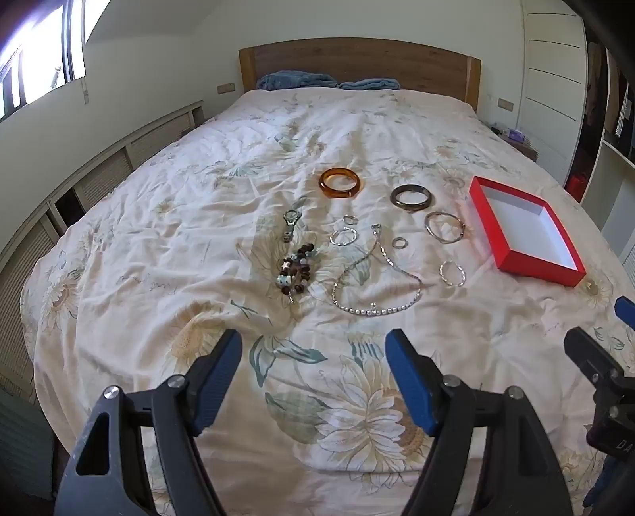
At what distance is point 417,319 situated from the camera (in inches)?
8.88

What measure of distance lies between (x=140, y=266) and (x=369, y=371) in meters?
0.336

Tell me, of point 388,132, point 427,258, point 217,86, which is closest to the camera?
point 427,258

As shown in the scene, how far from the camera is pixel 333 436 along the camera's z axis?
0.526 ft

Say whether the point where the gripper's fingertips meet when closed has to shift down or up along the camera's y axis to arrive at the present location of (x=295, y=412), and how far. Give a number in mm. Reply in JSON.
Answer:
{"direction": "down", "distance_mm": 85}

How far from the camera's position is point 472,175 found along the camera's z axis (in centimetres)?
45.4

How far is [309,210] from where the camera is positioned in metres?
0.369

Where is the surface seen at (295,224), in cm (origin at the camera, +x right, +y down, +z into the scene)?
(-2.7, -6.2, 35.1)

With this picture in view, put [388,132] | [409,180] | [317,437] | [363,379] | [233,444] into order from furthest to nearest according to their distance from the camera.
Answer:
[388,132] → [409,180] → [363,379] → [317,437] → [233,444]

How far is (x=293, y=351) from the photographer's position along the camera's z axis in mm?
215

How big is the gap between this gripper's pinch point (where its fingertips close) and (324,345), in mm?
102

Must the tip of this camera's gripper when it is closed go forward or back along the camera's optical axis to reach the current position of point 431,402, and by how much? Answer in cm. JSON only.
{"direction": "back", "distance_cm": 6.6}

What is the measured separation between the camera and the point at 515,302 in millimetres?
233

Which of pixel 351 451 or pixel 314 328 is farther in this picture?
pixel 314 328

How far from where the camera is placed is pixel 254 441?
0.151 metres

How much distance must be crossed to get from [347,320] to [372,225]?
6.31 inches

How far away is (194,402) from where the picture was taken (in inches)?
2.53

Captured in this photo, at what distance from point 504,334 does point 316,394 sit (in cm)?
21.9

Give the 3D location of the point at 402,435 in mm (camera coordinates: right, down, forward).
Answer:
(69, 131, 148)

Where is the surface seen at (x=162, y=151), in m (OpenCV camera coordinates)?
(-0.655, -0.504, 0.819)

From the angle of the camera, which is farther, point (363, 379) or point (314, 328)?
point (314, 328)

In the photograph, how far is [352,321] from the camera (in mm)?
246

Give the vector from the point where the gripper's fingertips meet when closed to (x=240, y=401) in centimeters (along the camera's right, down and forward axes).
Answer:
(-6.0, 7.4, 4.0)

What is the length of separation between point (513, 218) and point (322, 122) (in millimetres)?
717

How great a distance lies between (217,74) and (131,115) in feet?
2.901

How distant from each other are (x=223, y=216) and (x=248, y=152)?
1.100ft

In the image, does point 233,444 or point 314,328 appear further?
point 314,328
